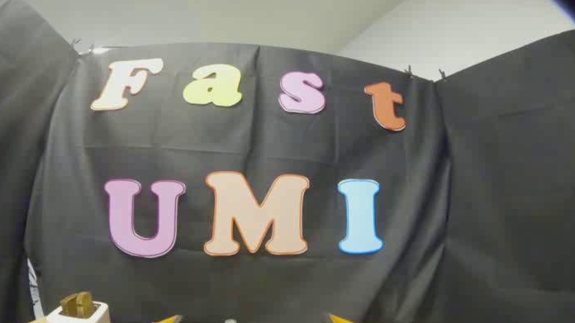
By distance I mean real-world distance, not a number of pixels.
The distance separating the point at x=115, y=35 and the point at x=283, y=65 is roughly 1.96m.
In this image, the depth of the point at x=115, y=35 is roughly 1.93m.
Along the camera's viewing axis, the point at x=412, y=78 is 1.33m out.
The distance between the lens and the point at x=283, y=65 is 1.20m.
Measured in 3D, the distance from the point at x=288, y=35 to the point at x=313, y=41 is 0.28m.
